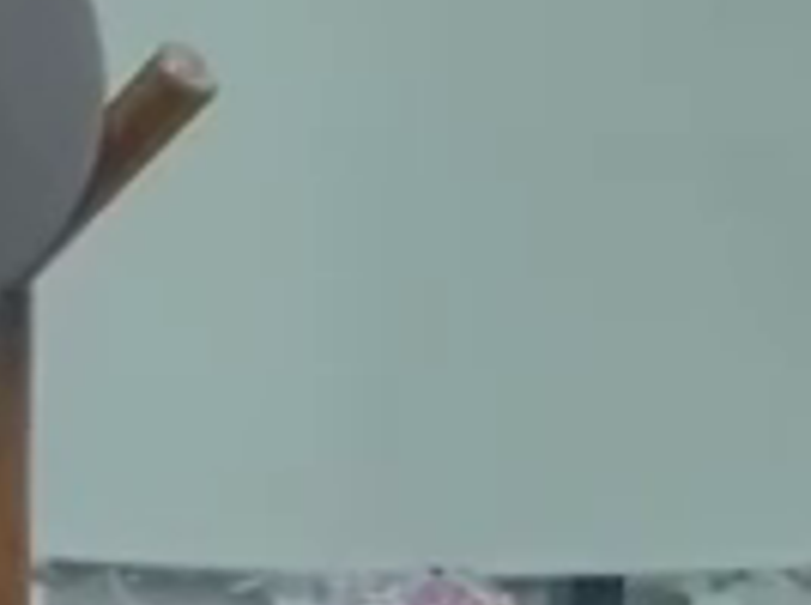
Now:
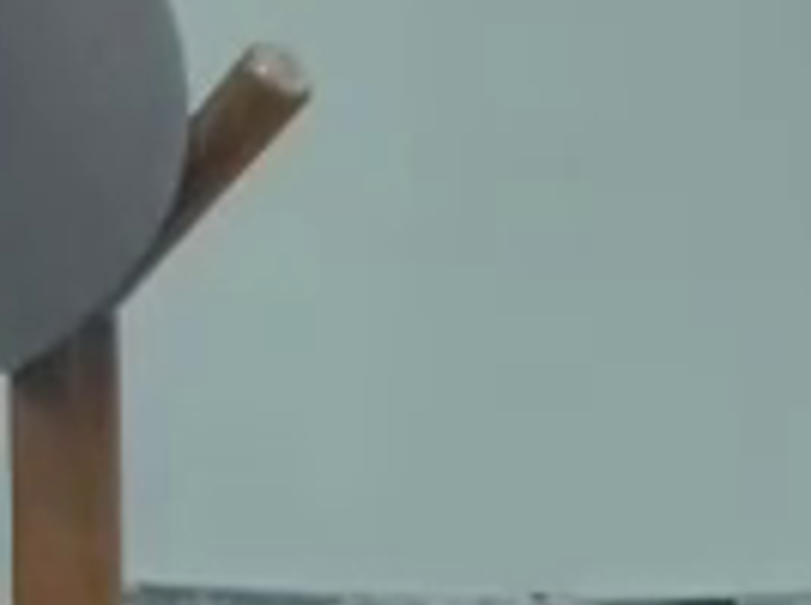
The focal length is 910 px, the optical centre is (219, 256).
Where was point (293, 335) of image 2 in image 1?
[203, 316]
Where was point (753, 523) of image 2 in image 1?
[642, 504]
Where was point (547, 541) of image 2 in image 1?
[445, 517]
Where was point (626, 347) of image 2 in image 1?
[525, 335]
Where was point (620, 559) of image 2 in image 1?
[516, 538]
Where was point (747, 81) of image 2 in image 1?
[650, 83]
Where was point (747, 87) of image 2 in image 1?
[649, 89]
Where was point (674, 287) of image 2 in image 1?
[573, 278]
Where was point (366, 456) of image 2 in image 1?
[272, 436]
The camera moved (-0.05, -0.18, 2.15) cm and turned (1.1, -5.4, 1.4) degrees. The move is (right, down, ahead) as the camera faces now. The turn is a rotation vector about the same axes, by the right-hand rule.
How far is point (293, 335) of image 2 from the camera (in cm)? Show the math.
Match in image 1: (203, 316)
Lens distortion: small
Without the rotation = (203, 316) rotated by (-1.1, 5.4, -1.4) degrees = (291, 333)
Disparity in x = 291 − 293 = -2 px, too small to triangulate
Estimated depth ≈ 113.2 cm
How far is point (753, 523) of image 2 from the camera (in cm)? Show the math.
Match in image 1: (642, 504)
Lens distortion: too large to triangulate
Estimated depth ≈ 102.4 cm
